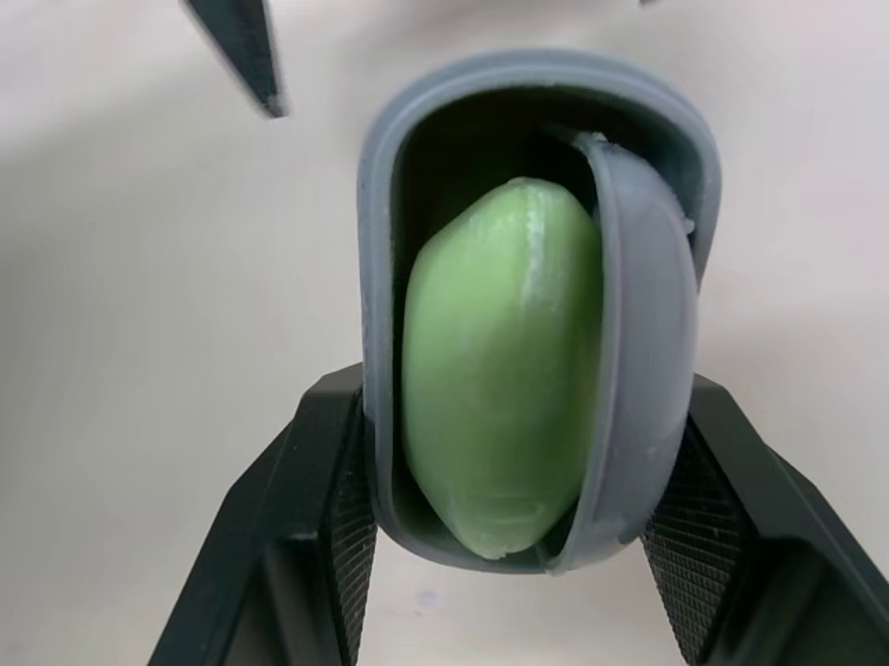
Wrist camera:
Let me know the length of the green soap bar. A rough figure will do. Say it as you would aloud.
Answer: Forty-four millimetres
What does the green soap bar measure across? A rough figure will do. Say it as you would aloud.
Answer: Twenty-one millimetres
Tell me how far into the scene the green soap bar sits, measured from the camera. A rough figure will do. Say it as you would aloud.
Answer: Fifty-four millimetres
